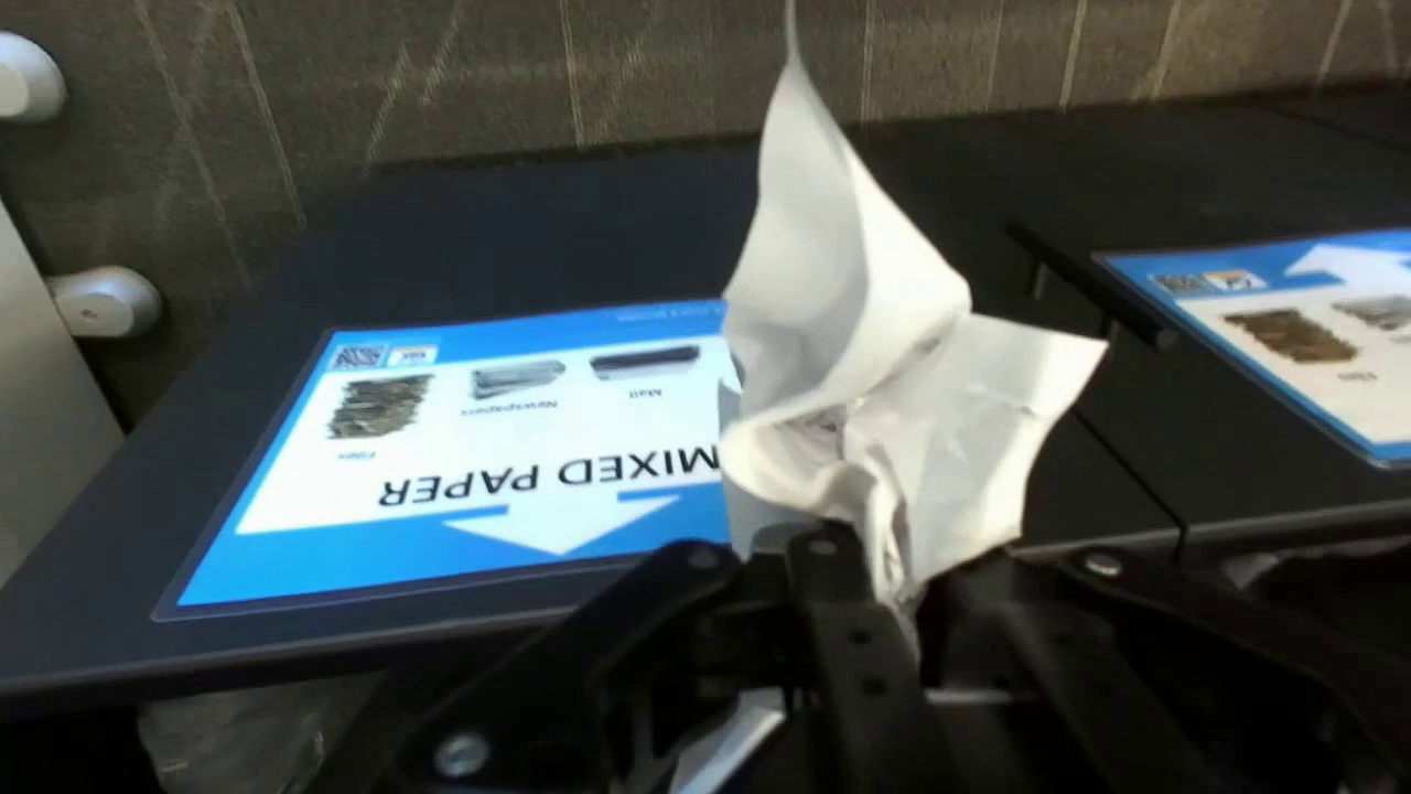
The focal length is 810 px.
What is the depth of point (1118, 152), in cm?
73.6
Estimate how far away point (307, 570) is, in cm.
30.6
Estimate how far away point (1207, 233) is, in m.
0.555
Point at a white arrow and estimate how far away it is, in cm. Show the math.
Position in the image: (551, 525)
Edge pixels: (491, 538), (676, 499)
Span in the image = √((676 - 491)² + (538 - 499)²) = 189 px
Actual span ≈ 7.5 cm
Depth = focal length · actual span / span in the image = 810 · 7.5 / 189 = 32.1 cm
